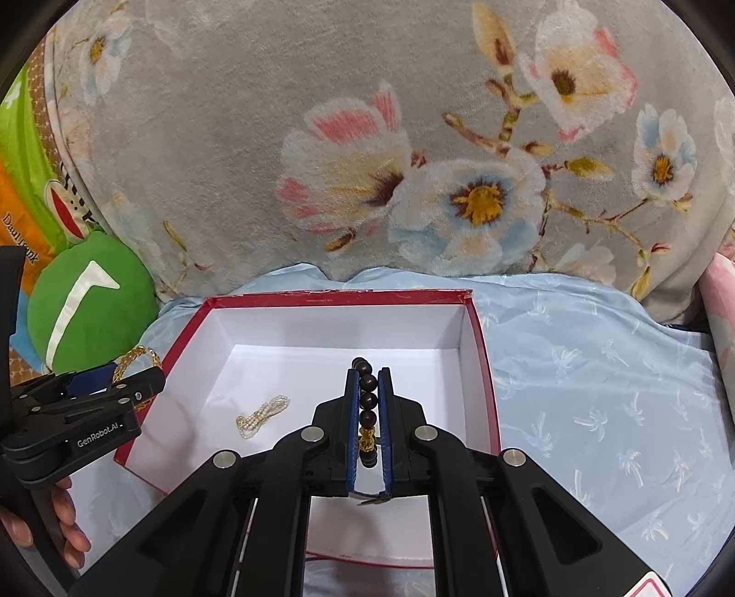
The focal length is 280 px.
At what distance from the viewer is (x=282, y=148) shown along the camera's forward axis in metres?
0.28

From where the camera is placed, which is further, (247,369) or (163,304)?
(163,304)

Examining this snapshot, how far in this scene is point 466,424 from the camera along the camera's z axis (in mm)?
256

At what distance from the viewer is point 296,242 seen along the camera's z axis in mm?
404

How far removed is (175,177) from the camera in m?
0.31

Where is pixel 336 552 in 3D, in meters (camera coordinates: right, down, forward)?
(-0.028, 0.210, 0.178)

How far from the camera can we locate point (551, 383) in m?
0.28

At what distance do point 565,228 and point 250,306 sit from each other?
1.447 ft

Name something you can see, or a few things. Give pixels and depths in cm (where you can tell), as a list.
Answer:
- grey flowered blanket [368,138]: 27.4 cm
- light blue sheet [597,367]: 27.5 cm
- dark bead bracelet [368,403]

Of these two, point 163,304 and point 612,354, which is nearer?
point 612,354

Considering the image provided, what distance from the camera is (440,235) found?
1.211ft

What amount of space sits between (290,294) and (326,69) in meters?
0.25

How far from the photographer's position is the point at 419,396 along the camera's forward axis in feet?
0.97

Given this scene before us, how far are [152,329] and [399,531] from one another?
550mm

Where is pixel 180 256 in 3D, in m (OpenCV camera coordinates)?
(-0.343, -0.094, 0.429)

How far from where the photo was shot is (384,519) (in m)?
0.20

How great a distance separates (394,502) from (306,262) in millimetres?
351

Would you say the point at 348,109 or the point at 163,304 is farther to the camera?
the point at 163,304
